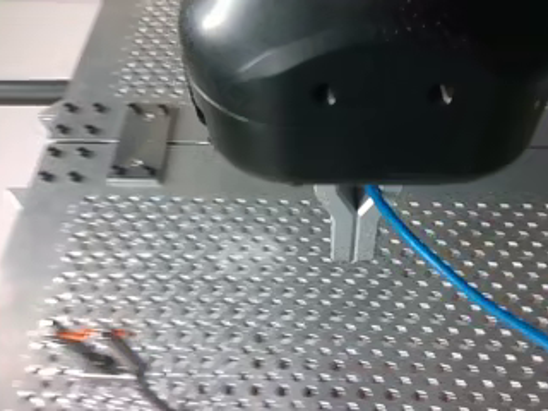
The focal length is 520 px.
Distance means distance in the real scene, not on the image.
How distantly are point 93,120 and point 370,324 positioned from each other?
35.4 centimetres

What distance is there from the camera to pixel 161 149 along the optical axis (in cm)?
52.4

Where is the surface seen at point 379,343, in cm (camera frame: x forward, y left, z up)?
(39.6, -8.1, -10.7)

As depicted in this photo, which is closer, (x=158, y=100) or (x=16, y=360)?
(x=16, y=360)

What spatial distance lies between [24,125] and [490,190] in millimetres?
509

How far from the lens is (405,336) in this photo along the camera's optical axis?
39.6 cm

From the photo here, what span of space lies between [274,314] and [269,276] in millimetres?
35

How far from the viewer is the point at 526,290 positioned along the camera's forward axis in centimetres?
40.7

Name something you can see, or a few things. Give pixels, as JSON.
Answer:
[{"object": "blue cable", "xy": [476, 300]}]

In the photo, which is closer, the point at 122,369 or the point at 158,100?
the point at 122,369

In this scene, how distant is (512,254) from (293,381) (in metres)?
0.212

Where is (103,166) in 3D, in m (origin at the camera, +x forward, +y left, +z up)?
(0.523, 0.165, 0.037)

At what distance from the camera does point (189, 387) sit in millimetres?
393

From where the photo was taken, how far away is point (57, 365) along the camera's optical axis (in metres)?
0.415

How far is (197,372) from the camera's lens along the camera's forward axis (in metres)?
0.399

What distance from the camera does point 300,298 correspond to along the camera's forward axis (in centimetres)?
42.4

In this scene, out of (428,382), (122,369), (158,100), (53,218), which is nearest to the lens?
(122,369)

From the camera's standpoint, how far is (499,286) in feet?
1.355
